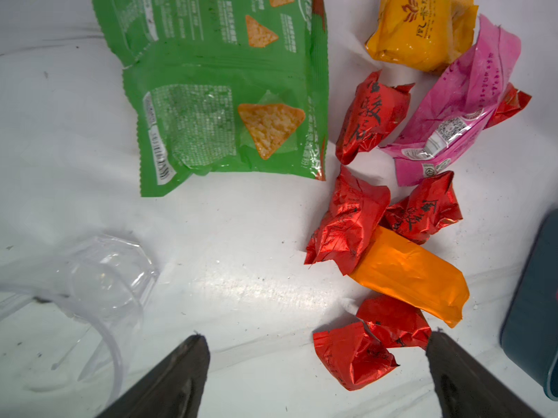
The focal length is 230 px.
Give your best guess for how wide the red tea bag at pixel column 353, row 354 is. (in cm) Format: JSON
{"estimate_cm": 5}
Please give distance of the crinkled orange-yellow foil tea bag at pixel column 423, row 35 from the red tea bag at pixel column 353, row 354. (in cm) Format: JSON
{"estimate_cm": 26}
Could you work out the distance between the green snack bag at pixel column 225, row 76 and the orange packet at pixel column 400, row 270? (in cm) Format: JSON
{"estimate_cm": 19}
